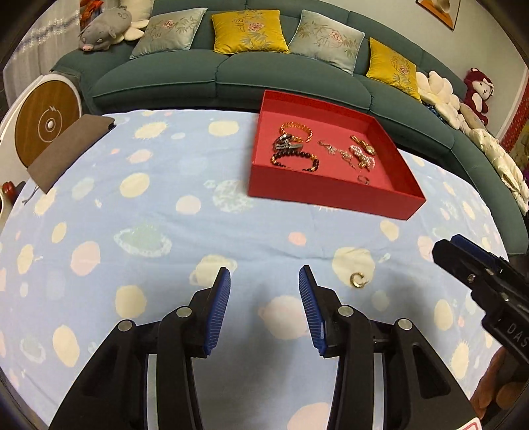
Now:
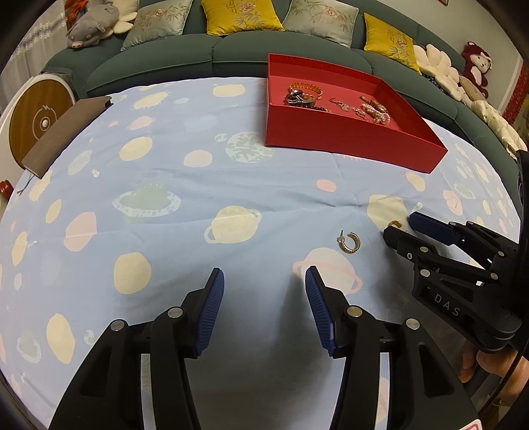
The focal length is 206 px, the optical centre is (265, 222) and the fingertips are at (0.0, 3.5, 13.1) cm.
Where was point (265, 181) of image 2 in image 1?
[243, 232]
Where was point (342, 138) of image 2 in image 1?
[320, 192]
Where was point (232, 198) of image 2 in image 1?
[214, 247]
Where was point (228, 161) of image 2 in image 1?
[214, 210]
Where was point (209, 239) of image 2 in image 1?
[193, 282]
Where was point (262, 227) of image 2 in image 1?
[237, 275]
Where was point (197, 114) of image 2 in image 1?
[192, 155]
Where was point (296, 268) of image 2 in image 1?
[260, 312]
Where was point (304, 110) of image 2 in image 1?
[282, 172]
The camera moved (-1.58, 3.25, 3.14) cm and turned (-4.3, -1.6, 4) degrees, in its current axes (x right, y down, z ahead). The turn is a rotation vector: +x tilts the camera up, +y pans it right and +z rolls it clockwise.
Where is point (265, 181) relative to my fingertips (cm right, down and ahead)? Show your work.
Match in image 1: (243, 232)
Lens distortion: small
Without the rotation = (243, 232) rotated by (4.3, 1.6, -4) degrees = (249, 218)
Shift in y = 218 - 181 = 37 px
Pixels from centre = 218 - 222 = -4 px
Depth = (focal length * move down - pixels from centre * move ahead) / shift = (206 * 3.25 - (-4) * 3.14) / 37 = (669.5 - (-12.56)) / 37 = 682.06 / 37 = 18.4 cm
Right of the camera = (x - centre x) * depth / focal length = (265 - 265) * 18.4 / 206 = 0.0 cm
Down from the camera = (y - centre y) * depth / focal length = (181 - 222) * 18.4 / 206 = -3.7 cm
From the fingertips = (right, down, depth) - fingertips = (0.0, -3.7, 18.4) - (0.0, 3.5, 13.1) = (0.0, -7.2, 5.3) cm
Would closing now pinch that exact spot? no
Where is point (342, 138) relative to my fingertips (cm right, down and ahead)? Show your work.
Match in image 1: (320, 192)
Lens distortion: too large to triangulate
Depth ≈ 18.8 cm
Right of the camera ≈ 7.9 cm
Down from the camera ≈ -8.7 cm
From the fingertips = (right, down, depth) - fingertips = (7.9, -8.7, 18.8) - (0.0, 3.5, 13.1) = (7.9, -12.2, 5.7) cm
Would closing now pinch that exact spot? no
